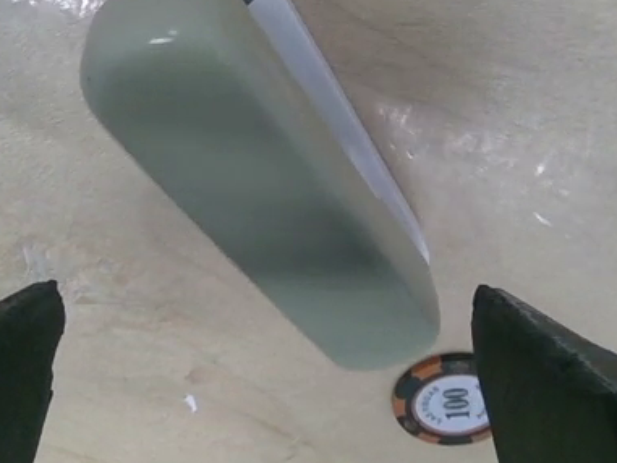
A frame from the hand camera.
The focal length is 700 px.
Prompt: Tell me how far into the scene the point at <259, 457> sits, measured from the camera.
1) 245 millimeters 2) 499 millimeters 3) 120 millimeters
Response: 1

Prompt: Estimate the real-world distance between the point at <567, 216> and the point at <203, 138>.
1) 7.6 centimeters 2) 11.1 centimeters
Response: 2

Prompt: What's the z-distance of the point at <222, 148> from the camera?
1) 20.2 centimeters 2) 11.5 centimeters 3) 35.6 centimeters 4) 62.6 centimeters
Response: 2

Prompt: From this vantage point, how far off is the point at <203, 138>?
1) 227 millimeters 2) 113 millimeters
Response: 2

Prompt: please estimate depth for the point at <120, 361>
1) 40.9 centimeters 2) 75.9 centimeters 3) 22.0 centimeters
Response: 3

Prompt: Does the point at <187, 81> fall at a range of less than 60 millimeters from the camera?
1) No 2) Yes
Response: 1

